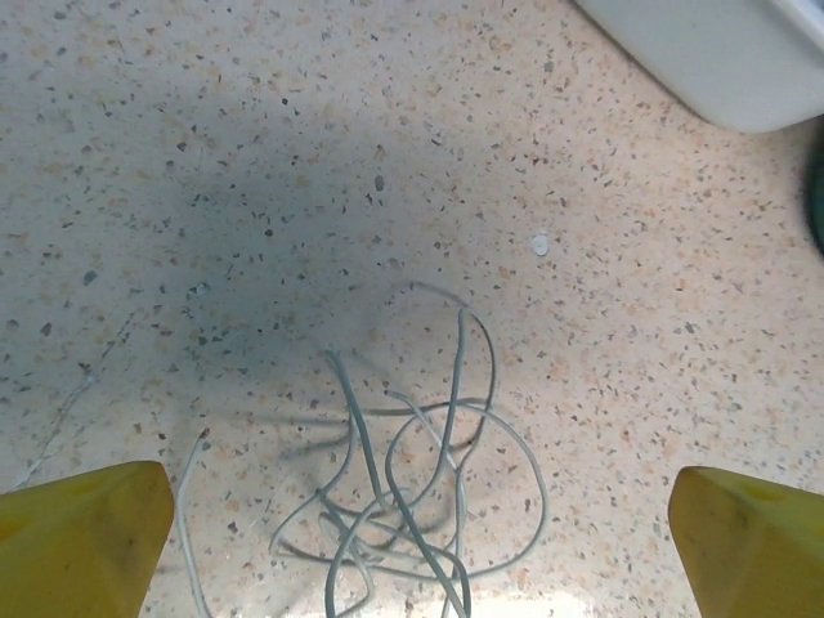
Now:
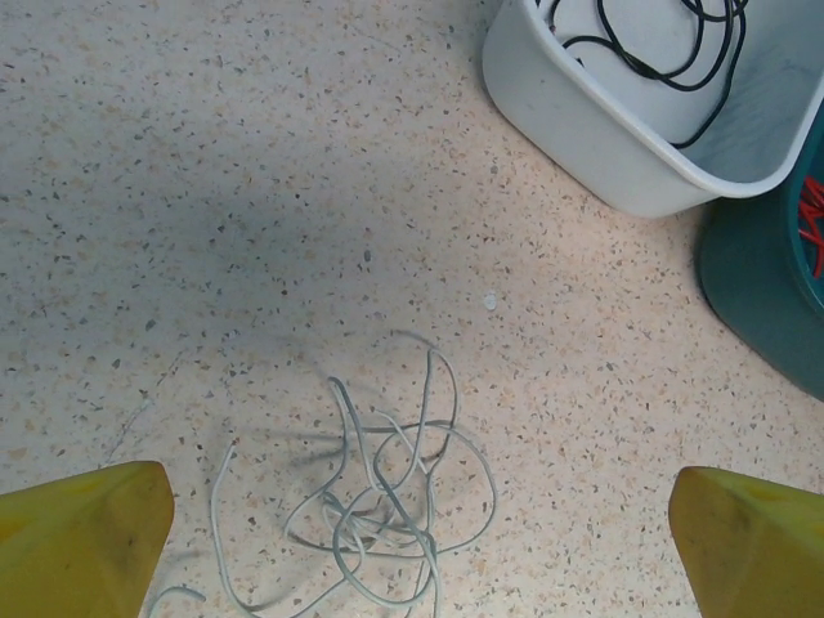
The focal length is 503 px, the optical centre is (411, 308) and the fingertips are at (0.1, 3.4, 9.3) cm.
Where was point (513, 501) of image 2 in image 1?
[563, 498]
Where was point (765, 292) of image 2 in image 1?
out of view
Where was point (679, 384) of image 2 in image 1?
[775, 349]
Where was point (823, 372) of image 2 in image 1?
out of view
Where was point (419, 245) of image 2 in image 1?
[447, 169]
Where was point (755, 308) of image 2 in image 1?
out of view
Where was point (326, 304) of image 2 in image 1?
[324, 248]
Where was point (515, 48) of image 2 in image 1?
out of view
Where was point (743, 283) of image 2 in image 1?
out of view
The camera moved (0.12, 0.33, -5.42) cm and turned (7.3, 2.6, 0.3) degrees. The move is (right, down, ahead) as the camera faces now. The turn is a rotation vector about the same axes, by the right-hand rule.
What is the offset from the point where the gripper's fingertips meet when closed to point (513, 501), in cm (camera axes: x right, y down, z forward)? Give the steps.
Match in image 1: (563, 498)
Lens distortion: small
With the camera's turn undone = (563, 498) rotated by (-7.3, -2.6, -0.3) degrees = (548, 571)
Parallax in y = 571 - 501 = 70 px
Pixels from centre = 571 - 308 = 263 px
Depth = (focal length * move down - pixels from centre * move ahead) / parallax = (503 * 0.33 - 263 * (-5.42)) / 70 = (165.99 - (-1425.46)) / 70 = 1591.45 / 70 = 22.7 cm
Right of the camera = (x - centre x) * depth / focal length = (513 - 411) * 22.7 / 503 = 4.6 cm
Down from the camera = (y - centre y) * depth / focal length = (501 - 308) * 22.7 / 503 = 8.7 cm
From the fingertips = (right, down, depth) - fingertips = (4.6, 8.7, 22.7) - (0.1, 3.4, 9.3) = (4.5, 5.3, 13.4) cm
Between the fingers? no
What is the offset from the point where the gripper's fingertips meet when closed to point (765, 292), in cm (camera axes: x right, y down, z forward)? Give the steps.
Match in image 1: out of view, so can't triangulate
Depth: about 24.1 cm
Right of the camera: about 17.2 cm
Down from the camera: about -0.7 cm
From the fingertips = (right, down, depth) - fingertips = (17.2, -0.7, 24.1) - (0.1, 3.4, 9.3) = (17.1, -4.1, 14.8) cm
Between the fingers? no
